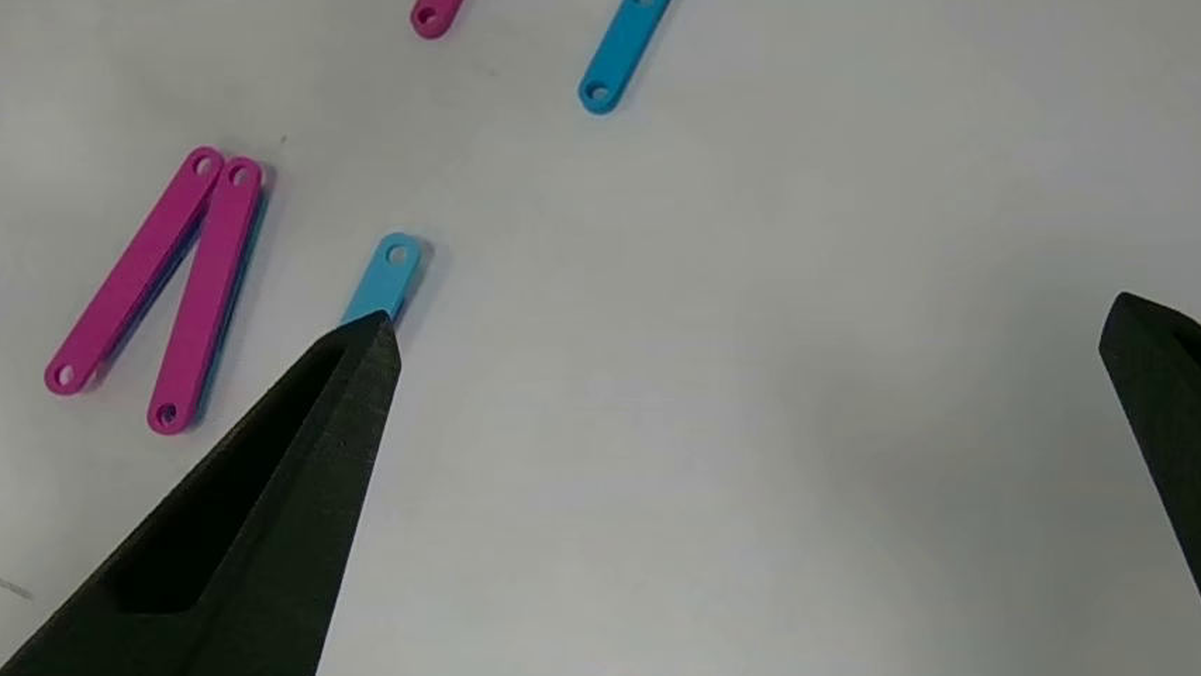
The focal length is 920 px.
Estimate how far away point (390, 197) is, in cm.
41.5
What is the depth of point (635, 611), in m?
0.354
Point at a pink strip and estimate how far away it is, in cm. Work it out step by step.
Location: (227, 228)
Edges: (166, 435), (248, 159)
Apparent span = sqrt((248 - 166)**2 + (435 - 159)**2) = 288 px
Real span ~ 13.0 cm
Depth = focal length * real span / apparent span = 920 * 13.0 / 288 = 41.5 cm
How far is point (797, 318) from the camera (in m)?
0.374
